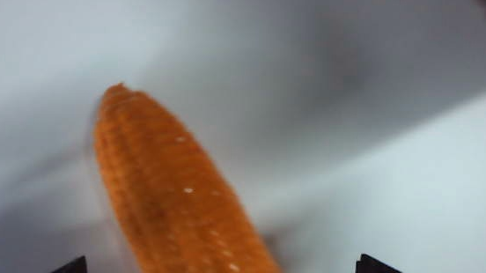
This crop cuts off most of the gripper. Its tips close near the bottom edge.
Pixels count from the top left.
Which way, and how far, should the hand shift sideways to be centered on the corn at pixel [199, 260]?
left: 0.3 inches
